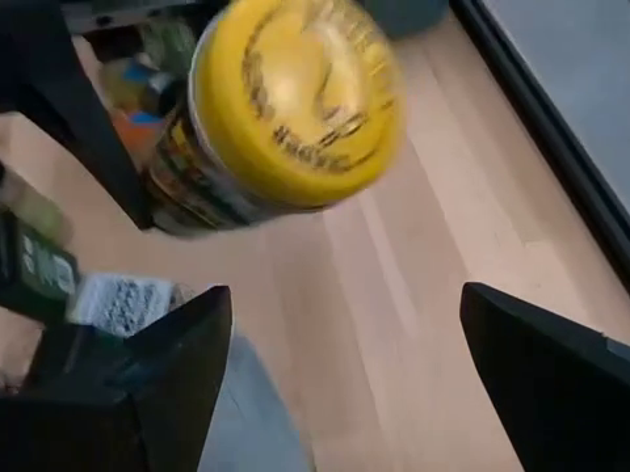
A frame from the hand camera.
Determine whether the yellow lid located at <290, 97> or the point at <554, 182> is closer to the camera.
The yellow lid located at <290, 97>.

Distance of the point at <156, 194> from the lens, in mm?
About 141 mm.

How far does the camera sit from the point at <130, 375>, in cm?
About 6.2 cm.

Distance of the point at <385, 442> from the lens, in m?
About 0.275 m.

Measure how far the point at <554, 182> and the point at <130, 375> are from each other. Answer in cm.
About 37.4 cm.

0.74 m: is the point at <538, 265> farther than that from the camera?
No.

